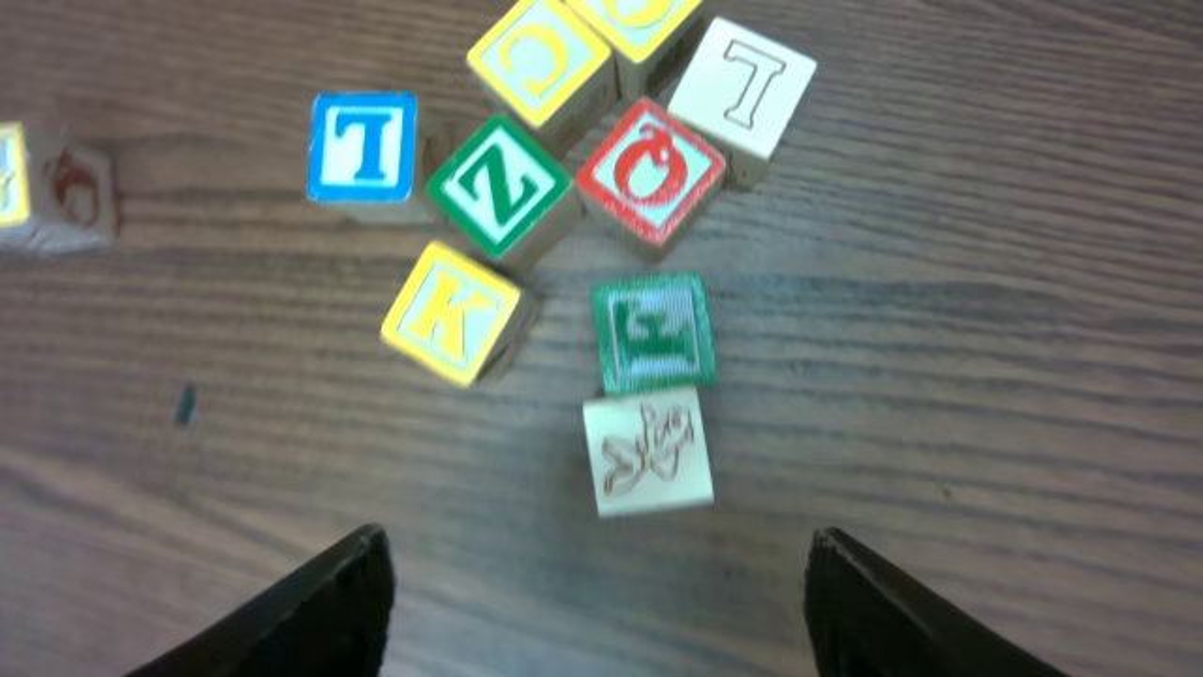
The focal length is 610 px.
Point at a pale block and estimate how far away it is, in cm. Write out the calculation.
Pixel: (645, 435)
Opposite edges: (640, 395), (656, 511)
Size in pixels = √((656 − 640)² + (511 − 395)²) = 117 px
Physical size ≈ 3.0 cm
Depth = focal length × physical size / size in pixels = 610 × 3.0 / 117 = 15.6 cm
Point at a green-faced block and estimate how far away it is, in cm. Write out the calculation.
Pixel: (649, 309)
Opposite edges: (646, 278), (661, 388)
Size in pixels = √((661 − 646)² + (388 − 278)²) = 111 px
Physical size ≈ 2.9 cm
Depth = focal length × physical size / size in pixels = 610 × 2.9 / 111 = 15.9 cm
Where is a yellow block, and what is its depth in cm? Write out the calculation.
Pixel: (457, 299)
Opposite edges: (421, 364), (479, 263)
Size in pixels = √((479 − 421)² + (364 − 263)²) = 116 px
Physical size ≈ 3.1 cm
Depth = focal length × physical size / size in pixels = 610 × 3.1 / 116 = 16.3 cm
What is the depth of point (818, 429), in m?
0.182
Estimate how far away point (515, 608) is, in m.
0.189
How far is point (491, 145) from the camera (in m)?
0.164
